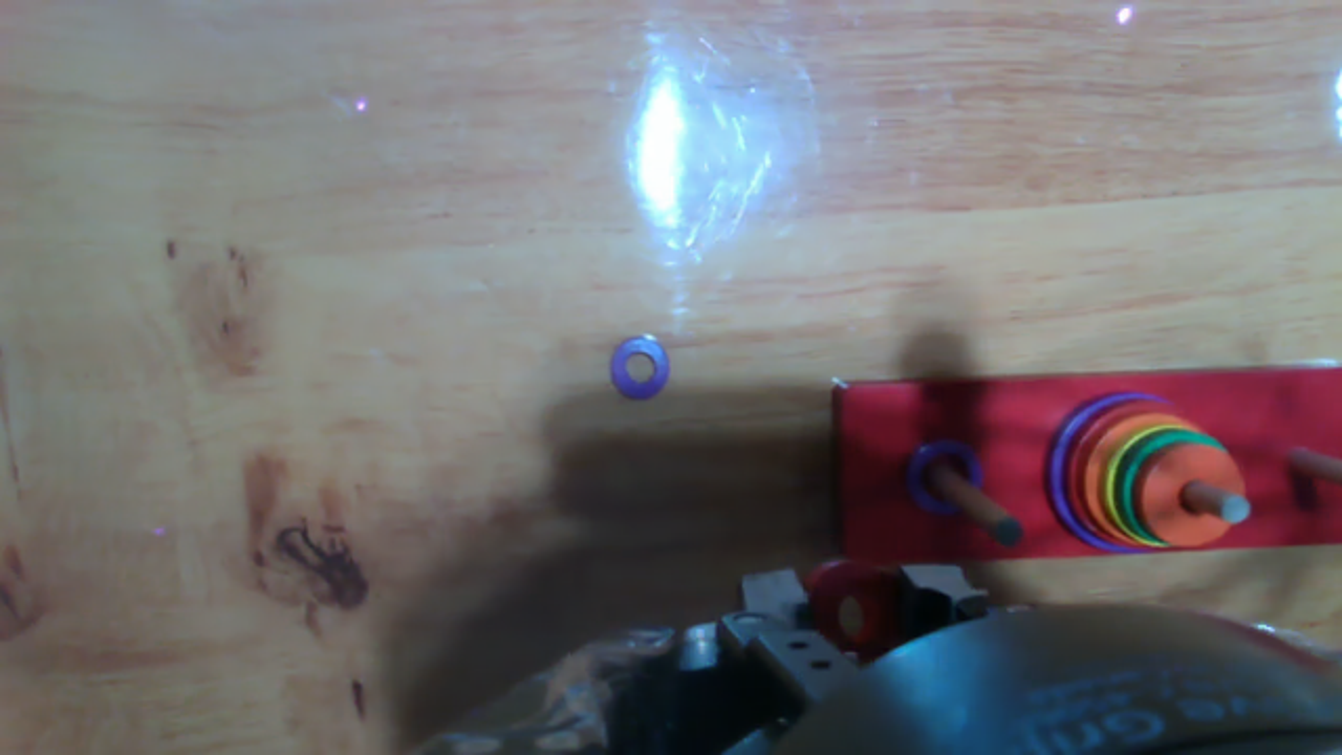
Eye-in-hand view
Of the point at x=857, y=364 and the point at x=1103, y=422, the point at x=1103, y=422 is higher.
